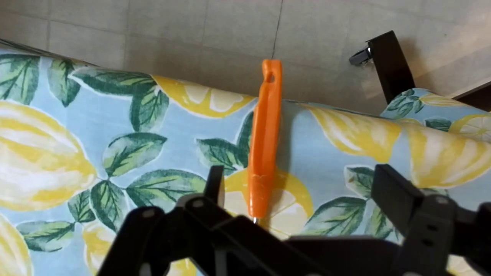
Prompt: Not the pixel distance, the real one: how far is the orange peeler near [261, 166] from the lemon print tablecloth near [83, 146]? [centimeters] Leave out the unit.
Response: 11.4

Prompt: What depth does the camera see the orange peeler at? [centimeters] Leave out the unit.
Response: 18.0

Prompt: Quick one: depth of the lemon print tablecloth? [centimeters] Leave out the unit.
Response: 17.9

